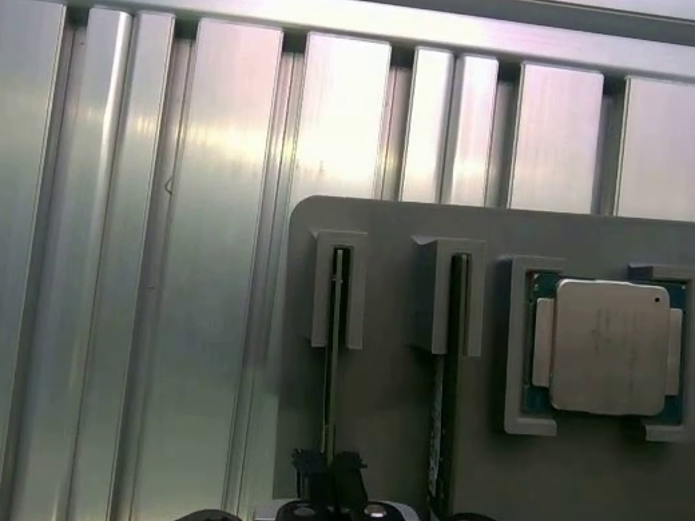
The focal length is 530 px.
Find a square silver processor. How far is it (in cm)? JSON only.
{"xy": [611, 325], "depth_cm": 16.8}
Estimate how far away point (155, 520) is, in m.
0.18
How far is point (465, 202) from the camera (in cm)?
19.0
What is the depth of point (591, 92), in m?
0.19
